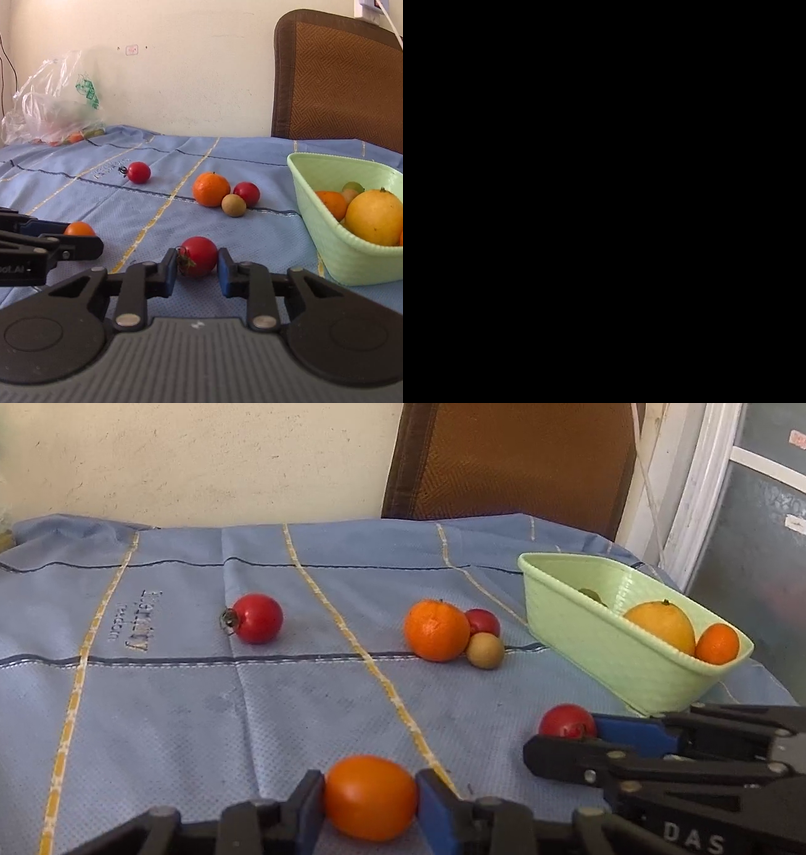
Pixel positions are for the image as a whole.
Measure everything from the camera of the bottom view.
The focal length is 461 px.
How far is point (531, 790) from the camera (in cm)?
18.9
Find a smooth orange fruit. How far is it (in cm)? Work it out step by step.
Location: (371, 796)
Opposite edges: (370, 755), (370, 843)
Apparent span = 843 - 755 = 88 px
Actual span ≈ 2.8 cm
Depth = focal length * actual span / apparent span = 461 * 2.8 / 88 = 14.7 cm
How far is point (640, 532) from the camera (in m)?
0.624
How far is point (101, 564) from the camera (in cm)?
32.7
